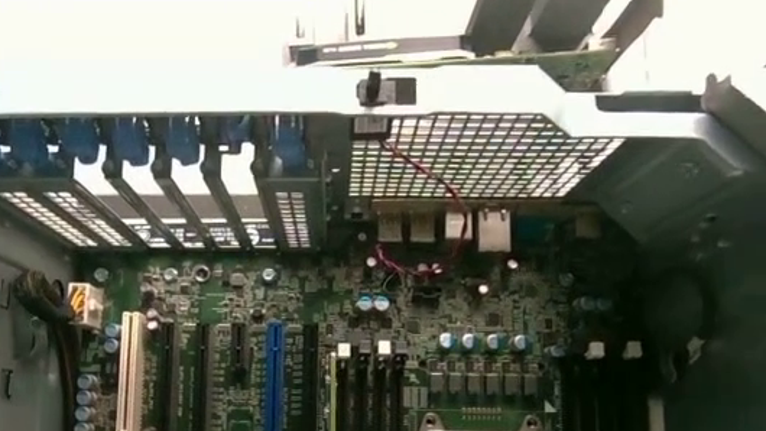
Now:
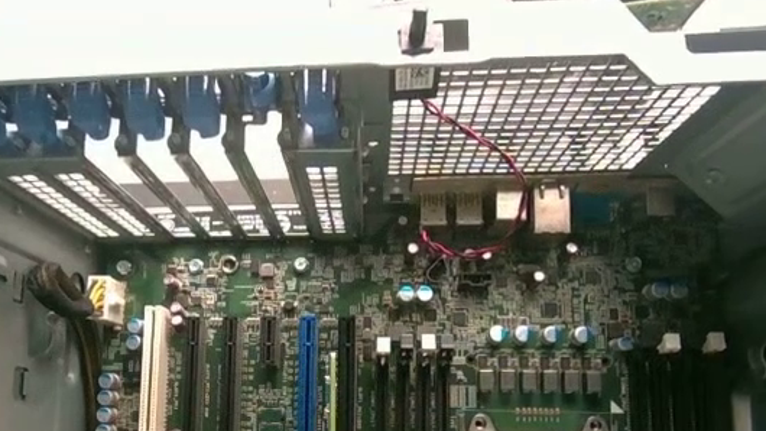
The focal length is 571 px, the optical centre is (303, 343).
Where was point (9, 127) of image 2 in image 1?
[3, 149]
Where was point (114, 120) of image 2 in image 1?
[102, 146]
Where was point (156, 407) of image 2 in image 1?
[133, 406]
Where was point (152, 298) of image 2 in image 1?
[129, 304]
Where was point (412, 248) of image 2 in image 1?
[371, 261]
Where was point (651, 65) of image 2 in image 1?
[566, 122]
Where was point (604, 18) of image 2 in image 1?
[526, 84]
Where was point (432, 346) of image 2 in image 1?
[388, 351]
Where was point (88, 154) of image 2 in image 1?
[77, 175]
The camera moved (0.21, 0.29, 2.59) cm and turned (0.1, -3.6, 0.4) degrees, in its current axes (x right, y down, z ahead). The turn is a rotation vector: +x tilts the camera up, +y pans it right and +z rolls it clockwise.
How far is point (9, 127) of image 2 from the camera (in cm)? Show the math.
Same point in image 1: (3, 149)
Lens distortion: small
Corrected for the turn = (3, 149) rotated by (-0.1, 3.6, -0.4) degrees = (46, 158)
Parallax in x = 46 − 9 = 37 px
Pixels from centre = 46 − 303 = -257 px
Depth = (focal length × move right − pixels from centre × move ahead) / parallax = (571 × 0.21 − (-257) × 2.59) / 37 = (119.91 − (-665.63)) / 37 = 785.54 / 37 = 21.2 cm
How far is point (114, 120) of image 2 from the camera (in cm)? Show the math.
Same point in image 1: (102, 146)
Lens distortion: small
Corrected for the turn = (102, 146) rotated by (-0.1, 3.6, -0.4) degrees = (140, 152)
Parallax in y = 152 − 120 = 32 px
Pixels from centre = 152 − 343 = -191 px
Depth = (focal length × move down − pixels from centre × move ahead) / parallax = (571 × 0.29 − (-191) × 2.59) / 32 = (165.59 − (-494.69)) / 32 = 660.28 / 32 = 20.6 cm
